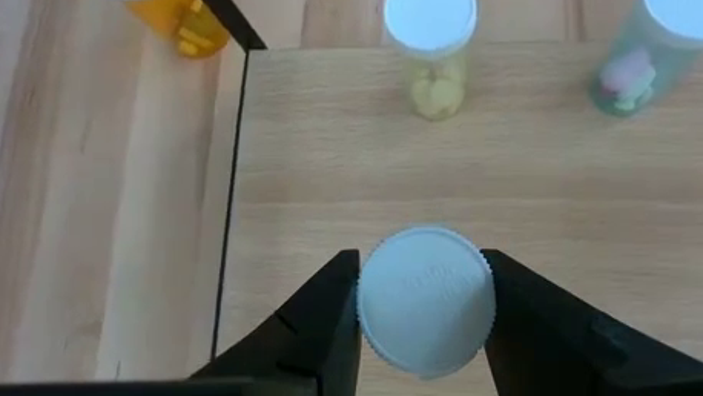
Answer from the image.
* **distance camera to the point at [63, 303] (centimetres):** 26
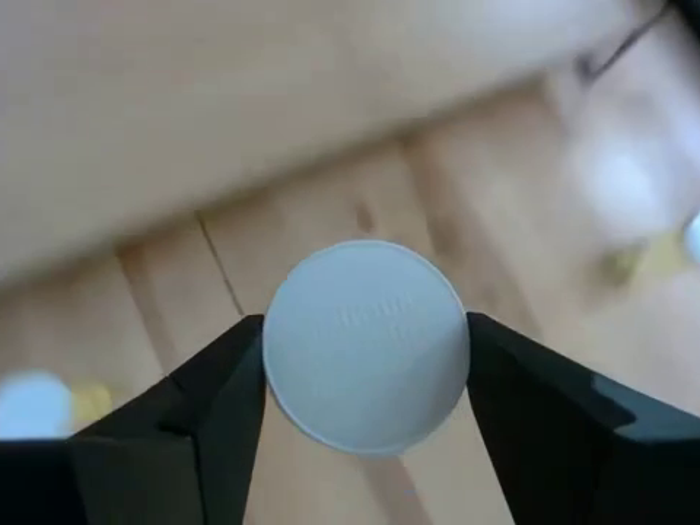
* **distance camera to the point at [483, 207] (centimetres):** 28
